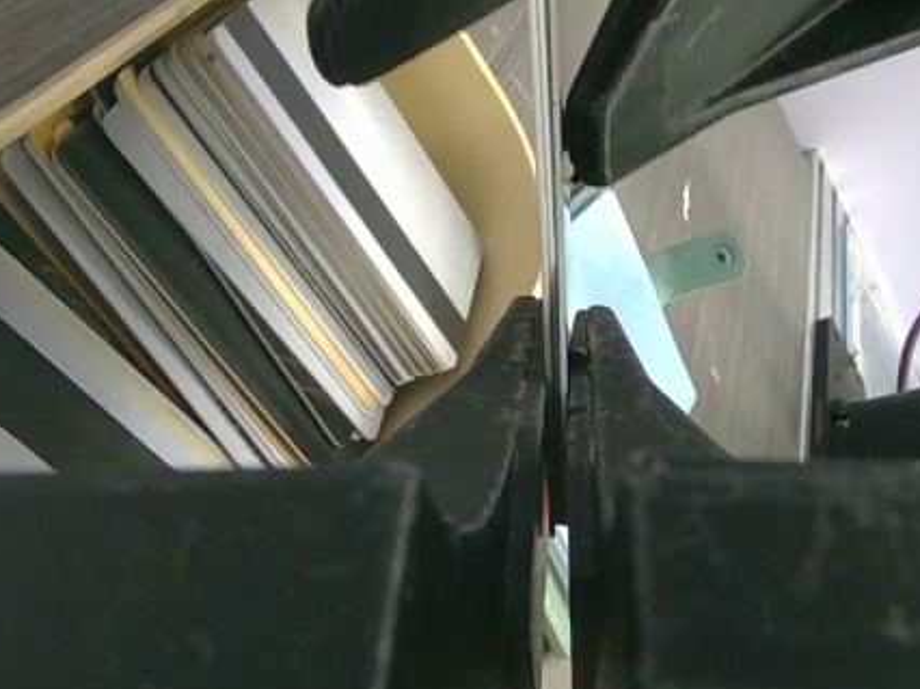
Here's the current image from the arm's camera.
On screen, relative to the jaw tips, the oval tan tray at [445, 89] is higher.
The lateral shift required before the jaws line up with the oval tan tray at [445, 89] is 1.1 inches to the left.
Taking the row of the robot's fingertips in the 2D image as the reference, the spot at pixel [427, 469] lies below it.
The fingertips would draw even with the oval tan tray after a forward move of 3.7 inches.
